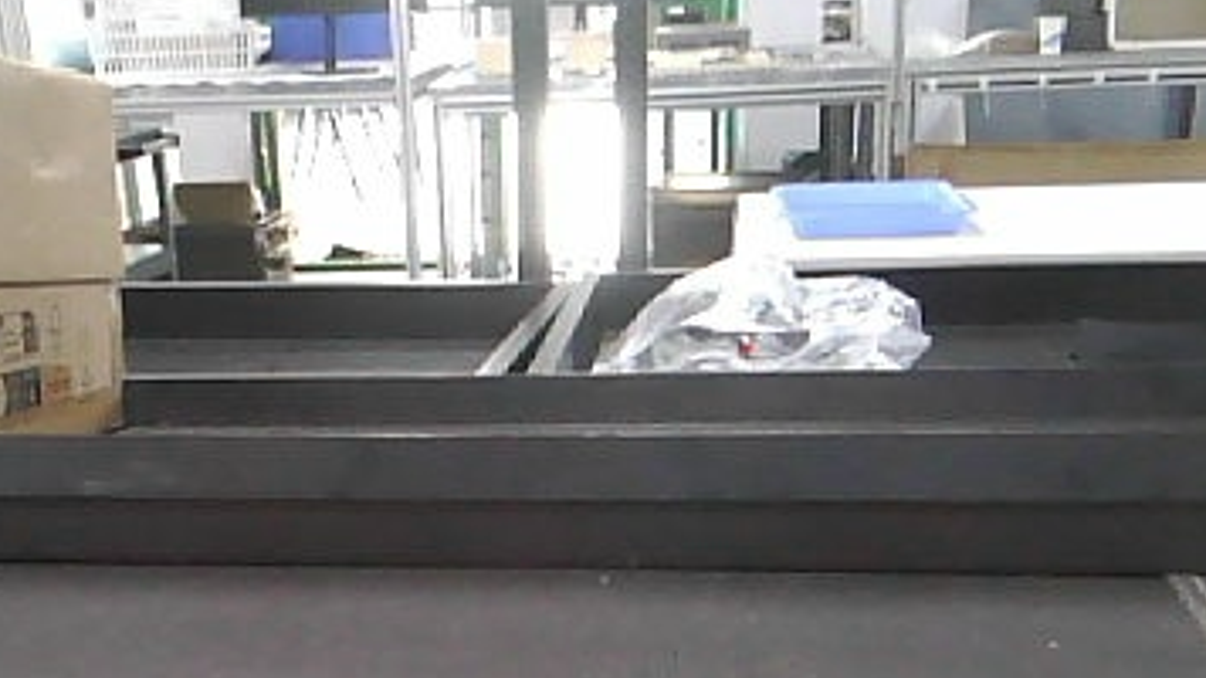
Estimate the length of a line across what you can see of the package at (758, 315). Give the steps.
Real size ≈ 27.2 cm
Edges: (641, 315), (919, 315)
Size in the image = 919 − 641 = 278 px
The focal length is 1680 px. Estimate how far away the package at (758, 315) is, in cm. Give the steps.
Distance = focal length × real size / size in the image = 1680 × 27.2 / 278 = 164.4 cm
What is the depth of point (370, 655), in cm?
83.1
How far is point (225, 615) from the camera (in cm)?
89.5
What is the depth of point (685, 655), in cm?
81.0
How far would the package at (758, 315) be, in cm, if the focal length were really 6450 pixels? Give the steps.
Distance = focal length × real size / size in the image = 6450 × 27.2 / 278 = 631.1 cm
